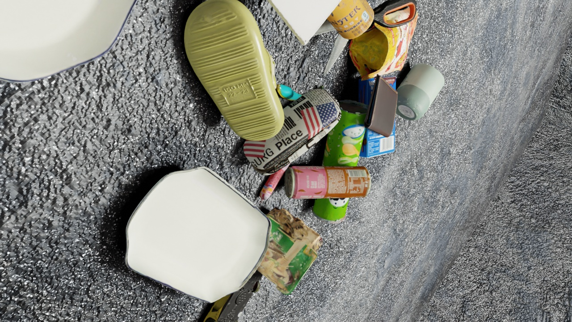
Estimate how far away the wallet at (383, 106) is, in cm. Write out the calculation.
Edge pixels: (388, 83), (376, 132)
Physical size across the view ≈ 9.4 cm
Size in the image = √((388 - 376)² + (132 - 83)²) = 50 px
Focal length ≈ 410 px
Depth = focal length · physical size / size in the image = 410 · 9.4 / 50 = 77.1 cm
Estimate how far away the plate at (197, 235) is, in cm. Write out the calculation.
Edge pixels: (142, 199), (252, 276)
Physical size across the view ≈ 19.3 cm
Size in the image = √((252 - 142)² + (276 - 199)²) = 134 px
Depth = focal length · physical size / size in the image = 410 · 19.3 / 134 = 59.1 cm
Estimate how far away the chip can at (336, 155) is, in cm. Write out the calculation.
Edge pixels: (354, 100), (326, 221)
Physical size across the view ≈ 24.0 cm
Size in the image = √((354 - 326)² + (221 - 100)²) = 124 px
Depth = focal length · physical size / size in the image = 410 · 24.0 / 124 = 79.4 cm
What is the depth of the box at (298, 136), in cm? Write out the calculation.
Edge pixels: (252, 166), (333, 97)
Physical size across the view ≈ 15.9 cm
Size in the image = √((333 - 252)² + (166 - 97)²) = 106 px
Depth = focal length · physical size / size in the image = 410 · 15.9 / 106 = 61.5 cm
